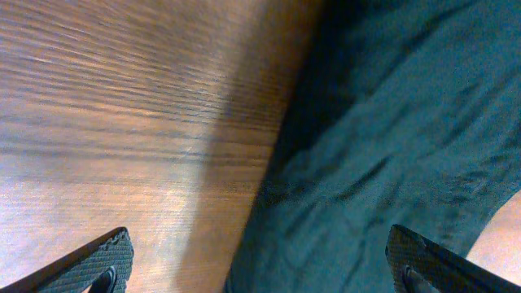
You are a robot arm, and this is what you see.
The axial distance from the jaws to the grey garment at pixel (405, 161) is 0.106 meters.
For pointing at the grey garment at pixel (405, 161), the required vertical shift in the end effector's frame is down.
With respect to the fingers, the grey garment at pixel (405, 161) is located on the right.
